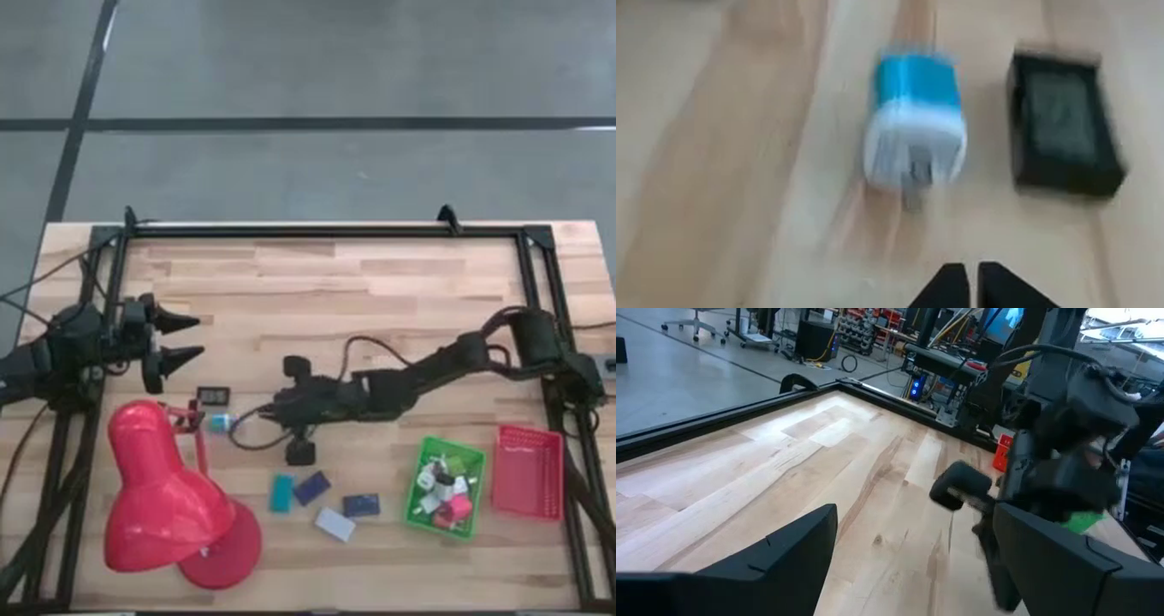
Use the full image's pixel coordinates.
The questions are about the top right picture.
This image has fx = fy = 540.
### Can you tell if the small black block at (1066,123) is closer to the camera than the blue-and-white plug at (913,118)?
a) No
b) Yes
a)

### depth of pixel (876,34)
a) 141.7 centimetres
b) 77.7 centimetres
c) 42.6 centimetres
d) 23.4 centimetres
d)

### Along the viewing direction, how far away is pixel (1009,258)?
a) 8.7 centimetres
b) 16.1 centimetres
b)

